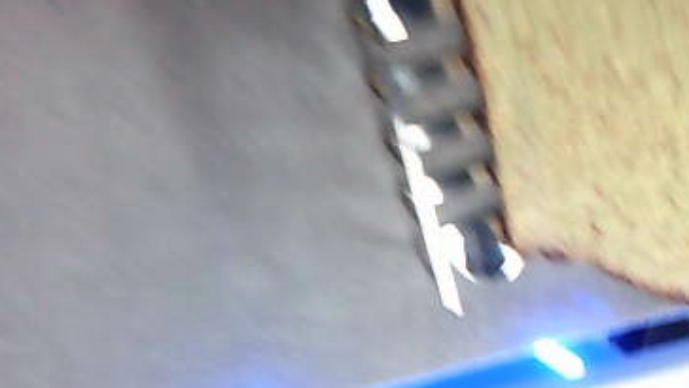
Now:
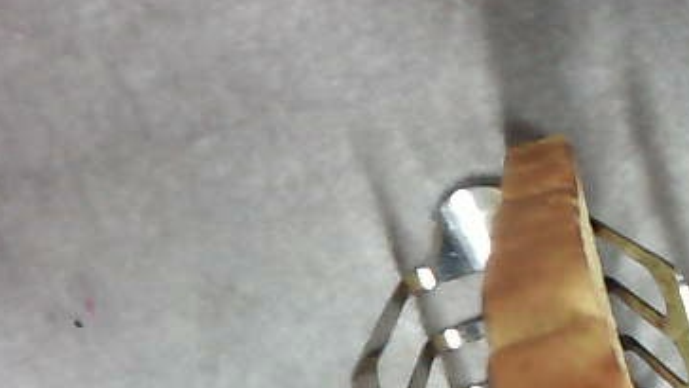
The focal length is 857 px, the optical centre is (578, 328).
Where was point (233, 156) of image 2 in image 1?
out of view
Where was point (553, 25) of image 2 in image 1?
out of view
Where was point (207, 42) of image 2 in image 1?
out of view
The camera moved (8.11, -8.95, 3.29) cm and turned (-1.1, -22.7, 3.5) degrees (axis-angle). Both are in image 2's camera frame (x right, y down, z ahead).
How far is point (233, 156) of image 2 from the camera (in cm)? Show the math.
Match in image 1: out of view, so can't triangulate
Depth by eye ≈ 22.1 cm
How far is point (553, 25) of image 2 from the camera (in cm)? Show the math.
Match in image 1: out of view, so can't triangulate
Depth by eye ≈ 22.0 cm
